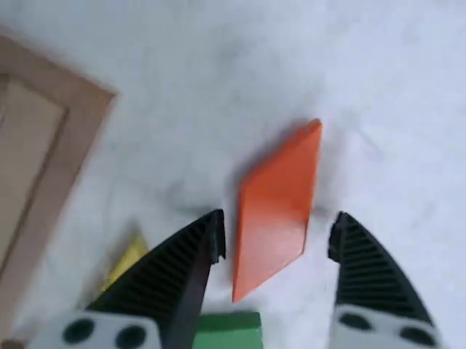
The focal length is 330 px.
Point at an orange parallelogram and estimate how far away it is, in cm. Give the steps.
Location: (276, 211)
Endpoints: (237, 205), (308, 215)
Apparent size = √((308 − 237)² + (215 − 205)²) = 72 px
True size ≈ 2.6 cm
Distance = focal length × true size / apparent size = 330 × 2.6 / 72 = 11.9 cm
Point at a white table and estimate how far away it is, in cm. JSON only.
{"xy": [364, 73], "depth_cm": 10.8}
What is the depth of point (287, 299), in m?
0.14
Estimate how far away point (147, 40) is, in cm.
10.3
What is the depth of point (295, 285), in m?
0.13
